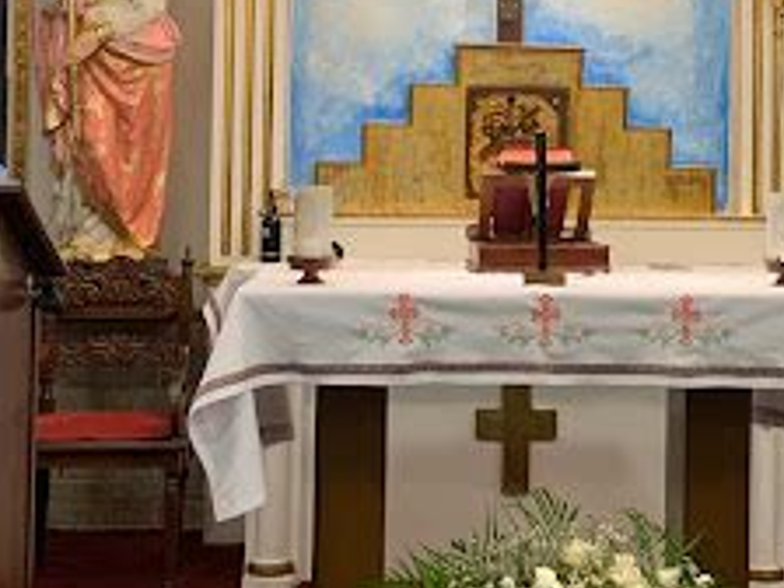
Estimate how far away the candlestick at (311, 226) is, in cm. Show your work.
Edges: (311, 184), (311, 260)
Real span ≈ 19.7 cm
Span in the image = 260 - 184 = 76 px
Focal length ≈ 1870 px
Depth = focal length × real span / span in the image = 1870 × 19.7 / 76 = 484.7 cm
